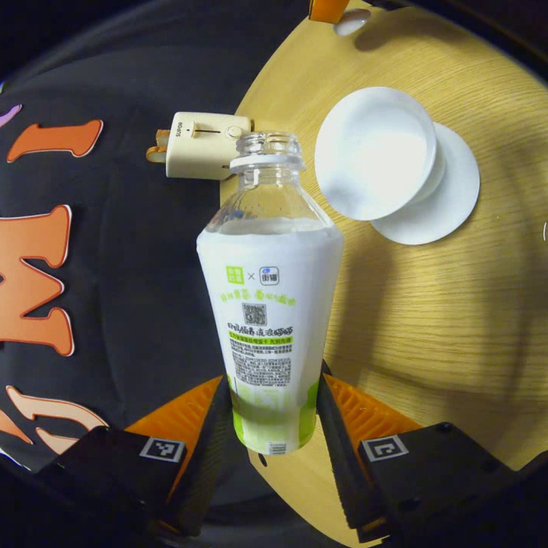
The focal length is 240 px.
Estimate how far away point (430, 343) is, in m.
0.14
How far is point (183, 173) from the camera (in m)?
0.50
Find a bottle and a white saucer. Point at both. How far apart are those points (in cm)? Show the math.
Bottle: at (272, 240), depth ~ 7.9 cm
White saucer: at (431, 218), depth ~ 12.0 cm
Difference in the image plane ~ 10.0 cm
Depth difference = 12.0 - 7.9 = 4.1 cm
Distance = sqrt(difference in the image plane**2 + depth difference**2) = sqrt(10.0**2 + 4.1**2) = 10.8 cm
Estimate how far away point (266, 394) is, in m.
0.10
